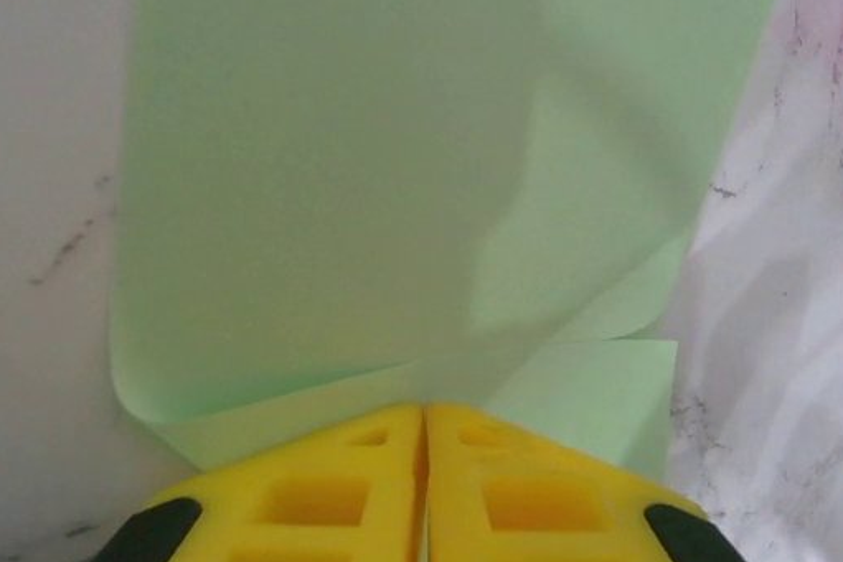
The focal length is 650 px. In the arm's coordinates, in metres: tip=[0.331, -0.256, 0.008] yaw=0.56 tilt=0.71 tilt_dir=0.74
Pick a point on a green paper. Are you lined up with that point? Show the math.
Green paper: pixel (437, 73)
Going straight down, the gripper lands at: (421, 435)
Offset right in the image ≈ 0.000 m
Offset up in the image ≈ 0.053 m
Image right, in the arm's axes = (cos(yaw), sin(yaw)) = (cos(0.56), sin(0.56)) = (0.847, 0.531)
Image up, in the arm's axes = (-sin(yaw), cos(yaw)) = (-0.531, 0.847)
Move = offset right * image right + offset up * image up = 0.000 * (0.847, 0.531) + 0.053 * (-0.531, 0.847) = (-0.028, 0.045) m
Goal = tip + move = (0.331, -0.256) + (-0.028, 0.045) = (0.303, -0.211) m
Distance to move = sqrt((-0.028)^2 + 0.045^2) = 0.053 m
Lined up (within 0.02 m)? 0.053 >= 0.02, so no
